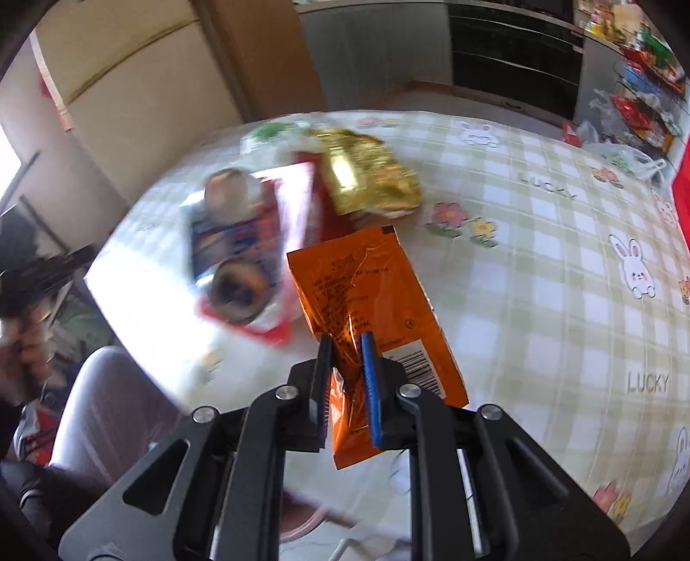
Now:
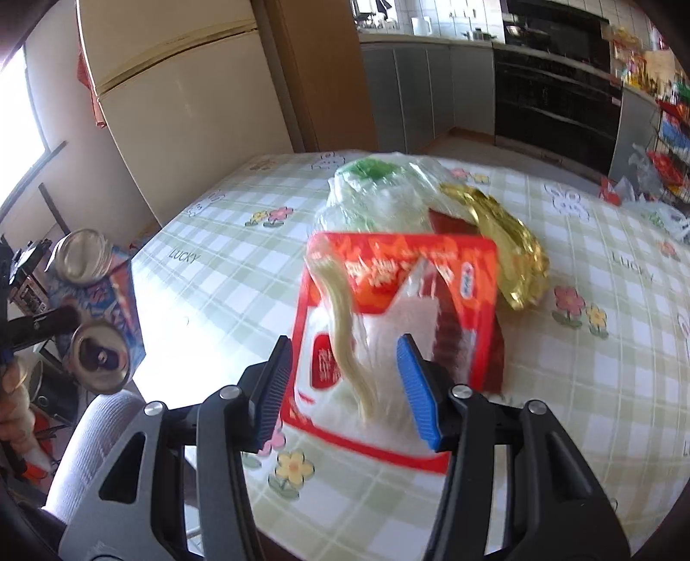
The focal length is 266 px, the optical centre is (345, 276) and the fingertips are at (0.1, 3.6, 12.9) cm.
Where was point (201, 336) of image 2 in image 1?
[158, 279]
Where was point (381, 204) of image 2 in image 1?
[265, 156]
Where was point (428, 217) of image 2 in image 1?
[293, 157]
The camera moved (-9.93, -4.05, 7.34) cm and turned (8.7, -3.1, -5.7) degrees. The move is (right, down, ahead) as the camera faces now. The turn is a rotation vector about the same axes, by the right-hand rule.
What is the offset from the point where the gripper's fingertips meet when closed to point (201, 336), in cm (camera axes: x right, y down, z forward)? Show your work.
Match in image 1: (158, 279)
Lens distortion: too large to triangulate
Depth ≈ 27.0 cm
Right of the camera ≈ -16.6 cm
Down from the camera ≈ 6.9 cm
From the fingertips = (right, down, depth) - fingertips = (-16.6, 6.9, 27.0) - (0.1, 3.6, 12.9) = (-16.7, 3.3, 14.1) cm
Between the fingers? no
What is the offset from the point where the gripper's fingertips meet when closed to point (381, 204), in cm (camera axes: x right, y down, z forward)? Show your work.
Match in image 1: (265, 156)
Lens distortion: too large to triangulate
Depth ≈ 23.8 cm
Right of the camera ≈ 3.3 cm
Down from the camera ≈ -6.6 cm
From the fingertips = (right, down, depth) - fingertips = (3.3, -6.6, 23.8) - (0.1, 3.6, 12.9) = (3.2, -10.2, 10.9) cm
Between the fingers? no
